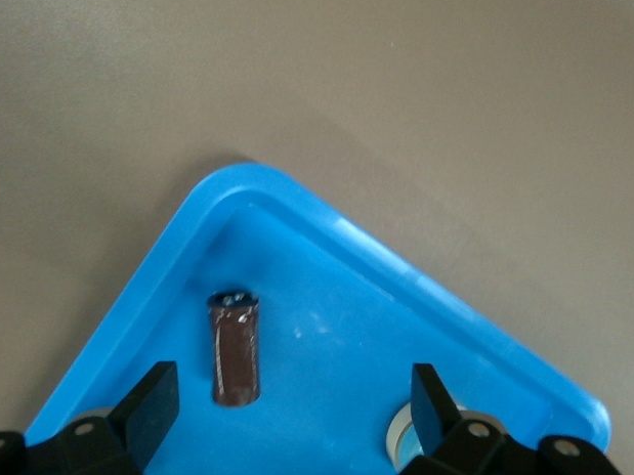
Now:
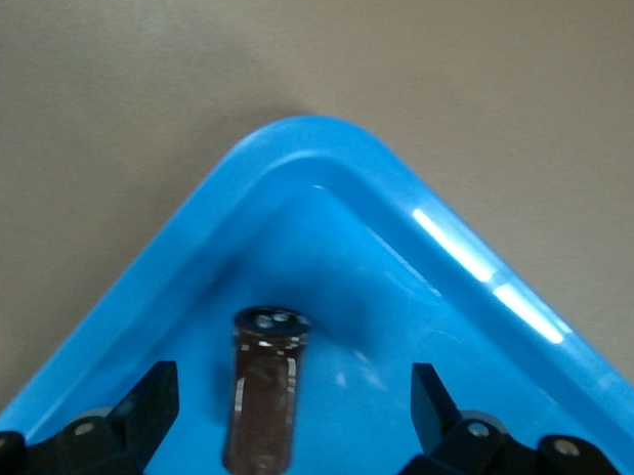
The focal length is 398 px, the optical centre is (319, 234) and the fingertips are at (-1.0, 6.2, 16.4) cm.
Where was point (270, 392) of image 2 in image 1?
[238, 346]
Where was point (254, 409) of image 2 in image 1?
[229, 359]
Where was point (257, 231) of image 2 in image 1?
[216, 239]
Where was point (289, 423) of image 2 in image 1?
[254, 366]
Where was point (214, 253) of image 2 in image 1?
[188, 260]
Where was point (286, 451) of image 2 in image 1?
[255, 385]
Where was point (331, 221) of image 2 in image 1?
[266, 227]
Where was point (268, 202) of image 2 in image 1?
[221, 219]
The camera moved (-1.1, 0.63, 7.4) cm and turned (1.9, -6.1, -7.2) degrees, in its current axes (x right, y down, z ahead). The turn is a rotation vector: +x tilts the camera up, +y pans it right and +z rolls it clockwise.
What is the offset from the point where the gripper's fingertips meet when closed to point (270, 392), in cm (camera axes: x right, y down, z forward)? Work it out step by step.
In image 1: (238, 346)
Lens distortion: small
Corrected for the turn = (238, 346) rotated by (-1.9, 6.1, 7.2) degrees = (267, 350)
Disparity in y = 350 - 392 = -42 px
Pixels from centre = 350 - 234 = 116 px
Depth = (focal length * move down - pixels from centre * move ahead) / disparity = (398 * 0.63 - 116 * 7.4) / (-42) = (250.74 - 858.4) / (-42) = -607.66 / (-42) = 14.5 cm
Right of the camera = (x - centre x) * depth / focal length = (270 - 319) * 14.5 / 398 = -1.8 cm
Down from the camera = (y - centre y) * depth / focal length = (392 - 234) * 14.5 / 398 = 5.8 cm
Offset = (right, down, depth) - fingertips = (-1.8, 5.8, 14.5) - (-1.0, 6.2, 16.4) = (-0.8, -0.4, -1.9) cm
Would the fingertips close on that exact spot? yes
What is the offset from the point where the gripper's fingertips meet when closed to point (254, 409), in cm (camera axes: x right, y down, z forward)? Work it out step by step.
In image 1: (229, 359)
Lens distortion: small
Corrected for the turn = (229, 359) rotated by (-1.9, 6.1, 7.2) degrees = (256, 361)
Disparity in y = 361 - 409 = -48 px
Pixels from centre = 361 - 234 = 127 px
Depth = (focal length * move down - pixels from centre * move ahead) / disparity = (398 * 0.63 - 127 * 7.4) / (-48) = (250.74 - 939.8) / (-48) = -689.06 / (-48) = 14.4 cm
Right of the camera = (x - centre x) * depth / focal length = (254 - 319) * 14.4 / 398 = -2.4 cm
Down from the camera = (y - centre y) * depth / focal length = (409 - 234) * 14.4 / 398 = 6.3 cm
Offset = (right, down, depth) - fingertips = (-2.4, 6.3, 14.4) - (-1.0, 6.2, 16.4) = (-1.4, 0.1, -2.0) cm
Would the fingertips close on that exact spot? yes
